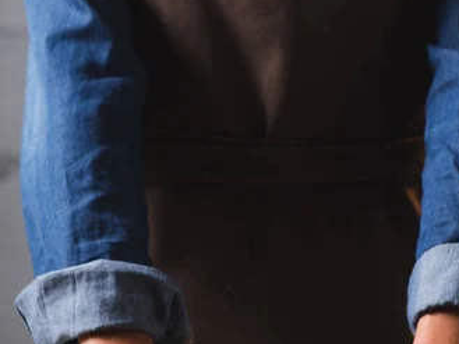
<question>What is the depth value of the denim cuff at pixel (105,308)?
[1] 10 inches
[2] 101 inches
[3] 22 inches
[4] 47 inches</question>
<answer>[4]</answer>
